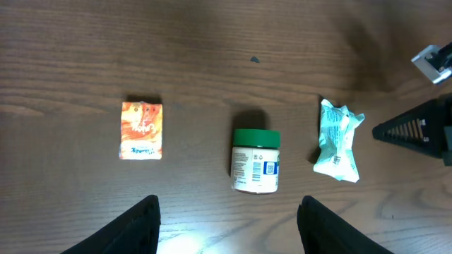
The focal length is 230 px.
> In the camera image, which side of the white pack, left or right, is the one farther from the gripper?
right
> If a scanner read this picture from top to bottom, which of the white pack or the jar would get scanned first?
the white pack
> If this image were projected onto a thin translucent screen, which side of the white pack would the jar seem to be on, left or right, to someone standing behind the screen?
right
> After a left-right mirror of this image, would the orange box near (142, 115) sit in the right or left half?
right
